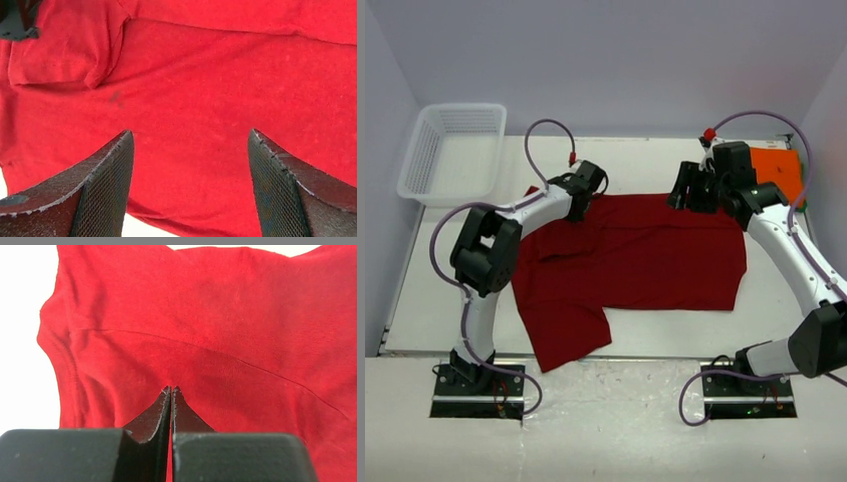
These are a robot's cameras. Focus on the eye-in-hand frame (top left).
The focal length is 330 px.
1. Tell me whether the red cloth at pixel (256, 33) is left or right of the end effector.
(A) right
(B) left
A
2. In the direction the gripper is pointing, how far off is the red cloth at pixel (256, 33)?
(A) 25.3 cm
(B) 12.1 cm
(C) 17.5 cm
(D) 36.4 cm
C
